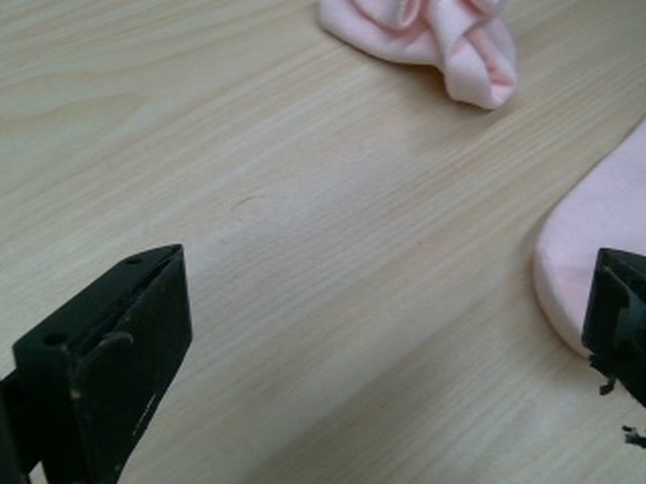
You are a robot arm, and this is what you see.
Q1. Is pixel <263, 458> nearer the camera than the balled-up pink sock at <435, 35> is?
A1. Yes

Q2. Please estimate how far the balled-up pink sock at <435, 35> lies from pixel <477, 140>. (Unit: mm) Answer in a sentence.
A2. The direct distance between the balled-up pink sock at <435, 35> and pixel <477, 140> works out to 42 millimetres.

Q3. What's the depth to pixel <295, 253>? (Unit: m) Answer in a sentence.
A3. The range from the camera to pixel <295, 253> is 0.14 metres.

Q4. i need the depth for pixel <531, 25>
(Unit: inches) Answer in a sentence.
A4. The distance between the lens and pixel <531, 25> is 8 inches.

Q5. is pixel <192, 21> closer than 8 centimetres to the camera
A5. No

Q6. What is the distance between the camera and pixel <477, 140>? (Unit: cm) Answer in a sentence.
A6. From where the picture was taken, pixel <477, 140> is about 17 centimetres away.

